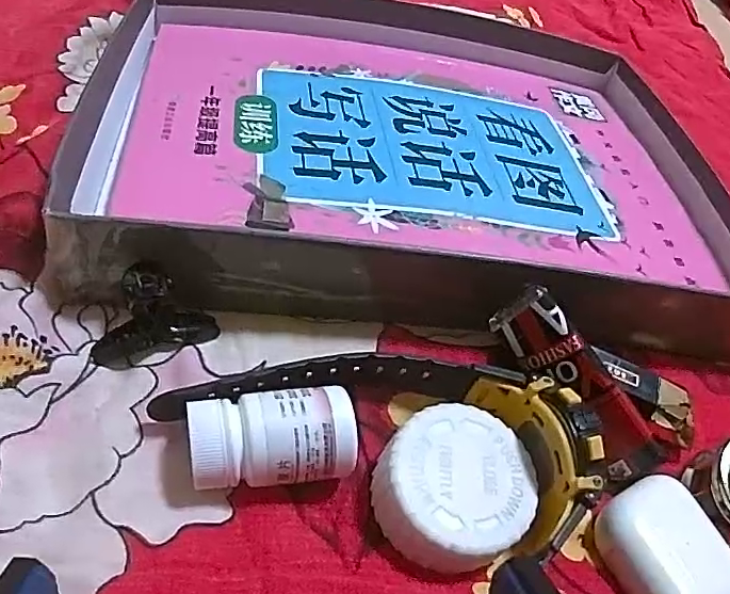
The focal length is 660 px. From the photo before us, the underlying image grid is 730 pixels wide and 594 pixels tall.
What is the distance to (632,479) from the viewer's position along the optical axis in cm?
21.5

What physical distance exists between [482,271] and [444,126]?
0.13 m

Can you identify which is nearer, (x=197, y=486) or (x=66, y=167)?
(x=197, y=486)

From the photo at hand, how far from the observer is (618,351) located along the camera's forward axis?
253mm

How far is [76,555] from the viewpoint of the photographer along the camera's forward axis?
5.89 inches

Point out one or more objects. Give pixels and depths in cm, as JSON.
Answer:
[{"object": "pill bottle", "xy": [270, 437], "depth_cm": 17.2}, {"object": "black hair clip", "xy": [147, 315], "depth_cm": 20.0}]

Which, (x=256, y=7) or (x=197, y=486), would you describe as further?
(x=256, y=7)

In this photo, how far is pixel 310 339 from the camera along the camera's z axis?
22.1cm

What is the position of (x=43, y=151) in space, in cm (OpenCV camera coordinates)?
(-13.5, -6.6, 25.3)

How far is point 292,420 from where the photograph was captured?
17.4 centimetres

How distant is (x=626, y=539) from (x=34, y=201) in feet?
0.81

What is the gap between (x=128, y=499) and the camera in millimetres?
166

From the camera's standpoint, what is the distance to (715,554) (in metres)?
0.19

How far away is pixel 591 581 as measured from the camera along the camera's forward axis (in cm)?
18.7

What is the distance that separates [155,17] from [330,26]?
10.3cm

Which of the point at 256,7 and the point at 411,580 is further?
the point at 256,7

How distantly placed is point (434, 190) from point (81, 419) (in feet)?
0.57

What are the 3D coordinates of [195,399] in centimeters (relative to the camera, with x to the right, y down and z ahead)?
(-4.8, 2.9, 18.1)
